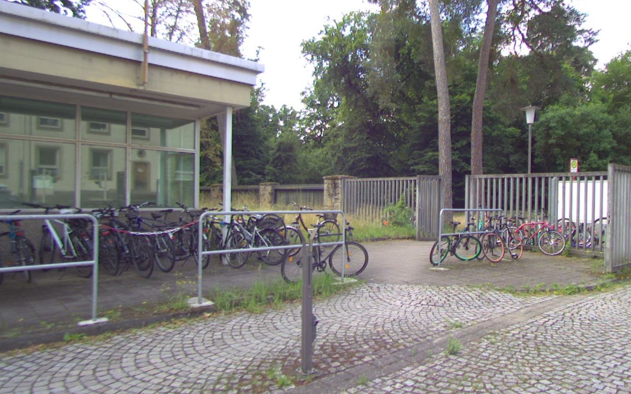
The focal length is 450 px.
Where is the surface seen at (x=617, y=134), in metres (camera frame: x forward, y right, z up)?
(45.75, 32.37, 6.40)

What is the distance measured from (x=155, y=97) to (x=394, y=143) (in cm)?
3965

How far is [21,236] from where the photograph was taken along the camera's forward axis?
280 inches

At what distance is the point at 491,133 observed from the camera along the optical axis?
136ft

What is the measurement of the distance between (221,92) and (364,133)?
3573cm

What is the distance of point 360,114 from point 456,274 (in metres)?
36.3

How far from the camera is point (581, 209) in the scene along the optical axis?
11.4 meters

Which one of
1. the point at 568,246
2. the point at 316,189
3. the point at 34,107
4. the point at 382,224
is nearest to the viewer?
the point at 34,107

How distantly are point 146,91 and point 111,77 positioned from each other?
2.05 feet

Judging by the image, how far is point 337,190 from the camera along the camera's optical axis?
1923 cm

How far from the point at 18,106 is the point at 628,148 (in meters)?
54.5

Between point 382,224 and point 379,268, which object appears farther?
point 382,224

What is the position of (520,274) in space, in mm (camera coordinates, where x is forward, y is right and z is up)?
(8129, 3859, -1396)

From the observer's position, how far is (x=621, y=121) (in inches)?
2026

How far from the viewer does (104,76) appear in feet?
23.9

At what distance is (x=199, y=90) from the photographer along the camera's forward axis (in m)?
8.22

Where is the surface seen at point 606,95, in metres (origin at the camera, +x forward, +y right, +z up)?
(47.90, 32.55, 10.96)

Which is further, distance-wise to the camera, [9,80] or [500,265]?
[500,265]

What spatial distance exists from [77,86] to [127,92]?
75 centimetres

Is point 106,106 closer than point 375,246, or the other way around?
point 106,106

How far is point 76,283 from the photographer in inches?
270

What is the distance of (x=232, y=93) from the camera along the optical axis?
863cm

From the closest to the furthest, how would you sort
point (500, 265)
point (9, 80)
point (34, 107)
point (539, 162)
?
point (9, 80) → point (500, 265) → point (34, 107) → point (539, 162)
